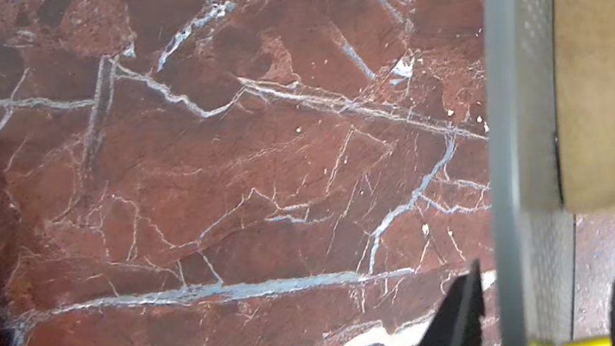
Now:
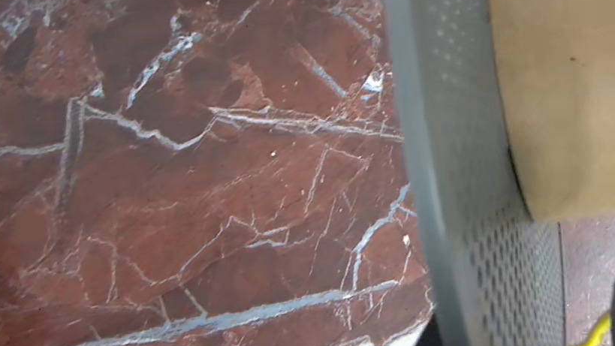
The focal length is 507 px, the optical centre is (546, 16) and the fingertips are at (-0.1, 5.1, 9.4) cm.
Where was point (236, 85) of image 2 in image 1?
[266, 57]
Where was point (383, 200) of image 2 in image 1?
[405, 187]
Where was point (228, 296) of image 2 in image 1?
[245, 266]
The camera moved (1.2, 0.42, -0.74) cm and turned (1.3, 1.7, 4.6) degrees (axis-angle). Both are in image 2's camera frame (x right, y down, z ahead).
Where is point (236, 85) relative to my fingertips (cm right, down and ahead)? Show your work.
In image 1: (266, 57)
Lens distortion: small
Without the rotation = (266, 57) rotated by (-1.3, -1.7, -4.6) degrees = (250, 93)
Disparity in x = 250 - 236 = 14 px
Pixels from centre = 250 - 546 = -296 px
Depth = (focal length * move right - pixels from centre * move ahead) / disparity = (507 * 1.2 - (-296) * (-0.74)) / 14 = (608.4 - 219.04) / 14 = 389.36 / 14 = 27.8 cm
Right of the camera: about -17.1 cm
Down from the camera: about 3.5 cm
From the fingertips = (right, down, depth) - fingertips = (-17.1, 3.5, 27.8) - (-0.1, 5.1, 9.4) = (-17.0, -1.6, 18.4) cm
If I closed now, would that point be between the fingertips? no
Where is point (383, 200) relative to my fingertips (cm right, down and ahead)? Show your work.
In image 1: (405, 187)
Lens distortion: small
Without the rotation = (405, 187) rotated by (-1.3, -1.7, -4.6) degrees = (402, 213)
Disparity in x = 402 - 383 = 19 px
Pixels from centre = 402 - 546 = -144 px
Depth = (focal length * move right - pixels from centre * move ahead) / disparity = (507 * 1.2 - (-144) * (-0.74)) / 19 = (608.4 - 106.56) / 19 = 501.84 / 19 = 26.4 cm
Right of the camera: about -8.5 cm
Down from the camera: about 9.0 cm
From the fingertips = (right, down, depth) - fingertips = (-8.5, 9.0, 26.4) - (-0.1, 5.1, 9.4) = (-8.4, 3.9, 17.0) cm
If I closed now, would that point be between the fingertips? no
